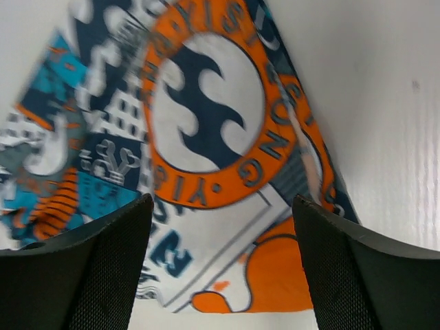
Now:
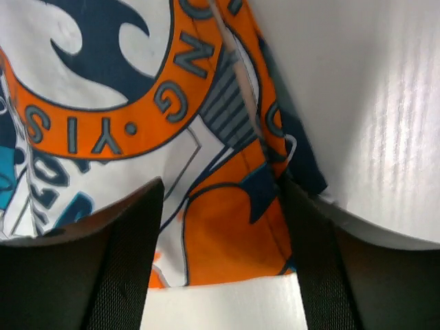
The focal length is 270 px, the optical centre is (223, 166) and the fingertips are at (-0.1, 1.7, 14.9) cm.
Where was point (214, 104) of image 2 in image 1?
[285, 177]
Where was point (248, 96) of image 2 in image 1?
[312, 175]
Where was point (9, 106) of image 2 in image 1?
[143, 164]
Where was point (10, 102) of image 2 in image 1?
[149, 161]
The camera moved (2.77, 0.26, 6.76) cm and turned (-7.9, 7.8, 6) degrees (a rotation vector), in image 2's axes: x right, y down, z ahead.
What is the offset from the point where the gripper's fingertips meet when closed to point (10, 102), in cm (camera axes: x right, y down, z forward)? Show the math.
In image 1: (149, 161)
Lens distortion: small
Corrected for the turn = (149, 161) rotated by (7.9, -7.8, -6) degrees = (105, 133)
Parallax in x = 105 - 10 = 95 px
Pixels from centre = 105 - 223 = -118 px
Depth = (focal length * move right - pixels from centre * move ahead) / parallax = (270 * 2.77 - (-118) * 6.76) / 95 = (747.9 - (-797.68)) / 95 = 1545.58 / 95 = 16.3 cm
Right of the camera ~ -13.0 cm
Down from the camera ~ -4.0 cm
Offset = (right, down, depth) - fingertips = (-13.0, -4.0, 16.3) - (-0.1, 1.7, 14.9) = (-12.9, -5.7, 1.4) cm
Is that point where the fingertips would close? no
